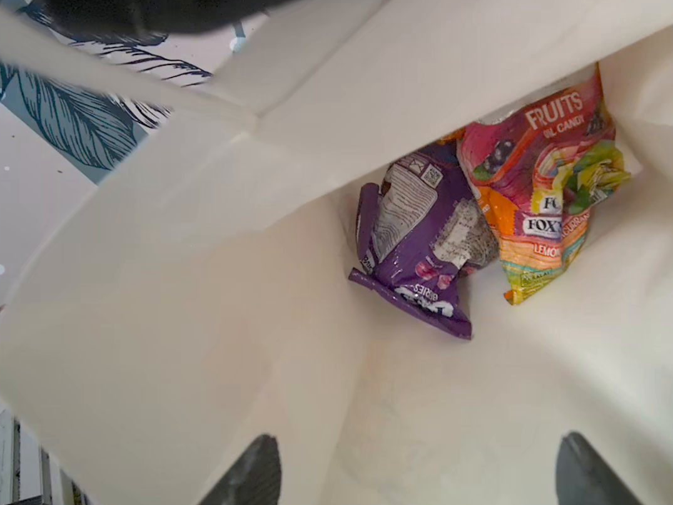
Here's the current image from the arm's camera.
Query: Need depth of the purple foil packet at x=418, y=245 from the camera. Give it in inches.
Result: 10.6
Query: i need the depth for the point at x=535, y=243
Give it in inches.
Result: 9.4
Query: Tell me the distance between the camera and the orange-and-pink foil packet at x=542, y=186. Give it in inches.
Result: 9.0
